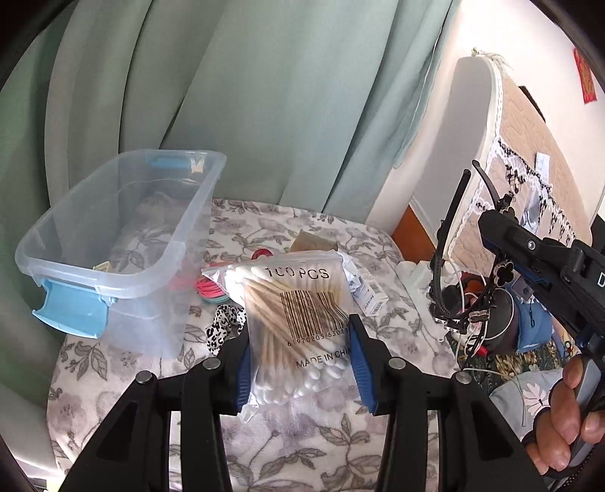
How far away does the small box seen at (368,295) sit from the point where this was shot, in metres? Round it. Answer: around 0.36 m
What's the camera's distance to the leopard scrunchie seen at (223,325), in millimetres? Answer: around 262 mm
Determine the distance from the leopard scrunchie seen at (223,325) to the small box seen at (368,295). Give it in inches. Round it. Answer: around 9 in
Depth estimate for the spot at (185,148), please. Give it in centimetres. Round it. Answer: around 40 cm
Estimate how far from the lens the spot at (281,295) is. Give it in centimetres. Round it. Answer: around 12 cm
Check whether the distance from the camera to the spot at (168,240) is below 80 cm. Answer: yes
